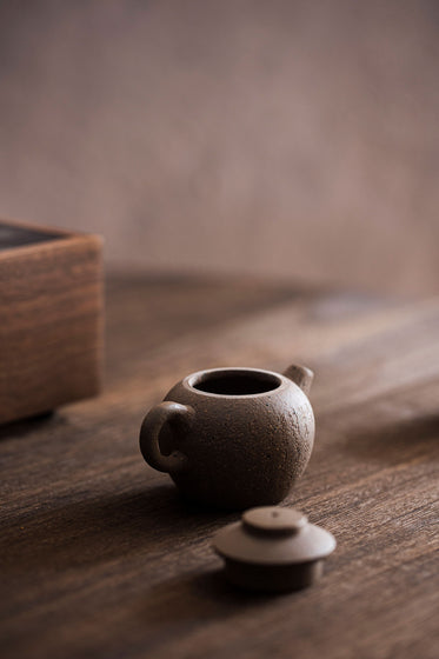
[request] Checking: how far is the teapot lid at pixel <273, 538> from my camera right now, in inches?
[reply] Maybe 28.1 inches.
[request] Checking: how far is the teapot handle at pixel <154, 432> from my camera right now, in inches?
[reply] Maybe 30.6 inches.
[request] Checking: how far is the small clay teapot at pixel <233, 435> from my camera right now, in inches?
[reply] Maybe 30.6 inches.
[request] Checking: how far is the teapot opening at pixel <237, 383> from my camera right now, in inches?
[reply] Maybe 33.4 inches.
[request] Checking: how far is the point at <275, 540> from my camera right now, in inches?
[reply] Maybe 28.1 inches.
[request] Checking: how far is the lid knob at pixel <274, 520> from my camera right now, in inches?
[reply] Maybe 28.2 inches.
